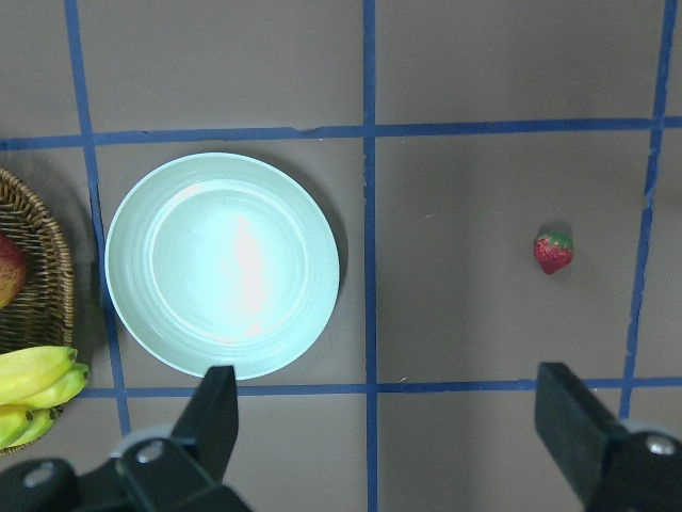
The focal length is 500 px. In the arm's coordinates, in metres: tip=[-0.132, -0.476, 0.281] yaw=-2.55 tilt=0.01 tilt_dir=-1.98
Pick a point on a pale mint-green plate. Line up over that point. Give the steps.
Pale mint-green plate: at (221, 258)
Where the gripper would land: (368, 233)
Gap right in the picture: about -0.129 m
Gap up in the picture: about -0.020 m
Picture right, in the arm's axes = (cos(yaw), sin(yaw)) = (cos(-2.55), sin(-2.55)) = (-0.830, -0.558)
Picture up, in the arm's axes = (-sin(yaw), cos(yaw)) = (0.558, -0.830)
Move = gap right * picture right + gap up * picture up = -0.129 * (-0.830, -0.558) + (-0.020) * (0.558, -0.830) = (0.096, 0.089) m
Goal = tip + move = (-0.132, -0.476) + (0.096, 0.089) = (-0.036, -0.387) m
Length of the move = sqrt(0.096^2 + 0.089^2) = 0.131 m
Lined up before the move (within 0.02 m)? 0.131 >= 0.02, so no
